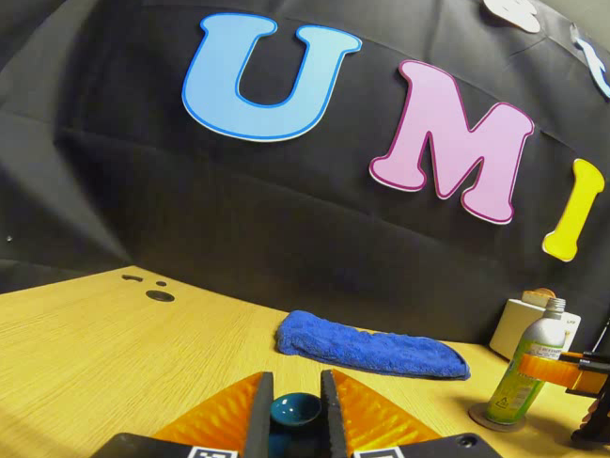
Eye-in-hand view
I want the one farther from the camera, the point at (358, 133) or the bottle at (515, 395).

The point at (358, 133) sits farther back.

Tell me the distance from the camera to the dark teal teacup lid at (296, 415). Give it in centimeters.

Close to 10.2 cm.

how much deeper in the frame is the blue towel at (369, 348) than the wooden table at (54, 353)
Give it in centimeters.

About 22.6 cm.

Range to the point at (540, 197)? Give it in centimeters.

Depth: 53.3 cm.

Which object lies further away from the lens, the point at (147, 422) or the point at (509, 381)?

The point at (509, 381) is the more distant one.

distance from camera to the point at (413, 307)? Give it in centimeters.

Somewhere near 58.6 cm.

